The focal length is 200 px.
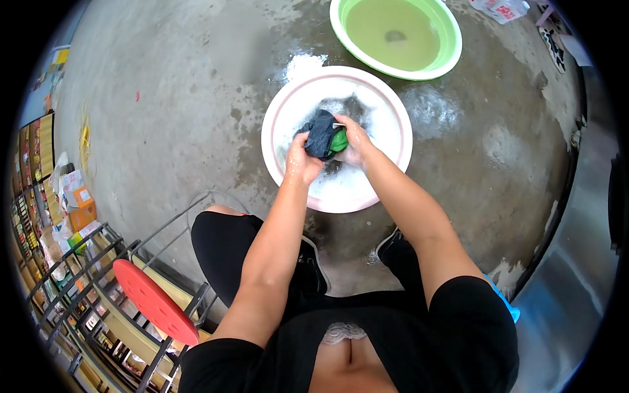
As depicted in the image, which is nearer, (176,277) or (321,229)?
(321,229)

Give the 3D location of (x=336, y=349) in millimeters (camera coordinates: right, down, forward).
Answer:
(24, 185, 206)

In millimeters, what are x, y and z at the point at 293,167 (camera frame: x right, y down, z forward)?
(-48, -69, 383)

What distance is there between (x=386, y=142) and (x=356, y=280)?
559 millimetres

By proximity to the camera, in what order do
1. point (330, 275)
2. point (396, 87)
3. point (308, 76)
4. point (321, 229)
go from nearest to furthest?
point (308, 76) → point (396, 87) → point (321, 229) → point (330, 275)

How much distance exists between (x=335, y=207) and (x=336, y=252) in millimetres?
266

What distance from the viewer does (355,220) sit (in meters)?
0.645

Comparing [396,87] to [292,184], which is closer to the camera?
[292,184]

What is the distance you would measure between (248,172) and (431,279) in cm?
59.2

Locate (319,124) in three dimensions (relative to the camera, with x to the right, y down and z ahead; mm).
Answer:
(3, -168, 402)

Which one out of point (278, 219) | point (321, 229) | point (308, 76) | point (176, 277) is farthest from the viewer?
point (176, 277)

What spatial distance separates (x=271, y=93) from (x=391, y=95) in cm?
34.7

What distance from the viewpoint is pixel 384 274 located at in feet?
2.457

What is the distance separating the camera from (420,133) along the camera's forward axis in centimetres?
53.9

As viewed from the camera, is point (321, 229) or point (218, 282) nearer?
point (218, 282)

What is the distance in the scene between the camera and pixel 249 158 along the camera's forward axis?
0.610m

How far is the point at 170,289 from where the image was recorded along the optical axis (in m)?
0.749

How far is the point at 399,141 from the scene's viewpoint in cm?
42.8

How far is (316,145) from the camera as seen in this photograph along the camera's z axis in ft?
1.302

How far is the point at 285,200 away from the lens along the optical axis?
369mm

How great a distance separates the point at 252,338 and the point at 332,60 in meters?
0.644

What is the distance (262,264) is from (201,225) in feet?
0.567

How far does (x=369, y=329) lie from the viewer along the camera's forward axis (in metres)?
0.227
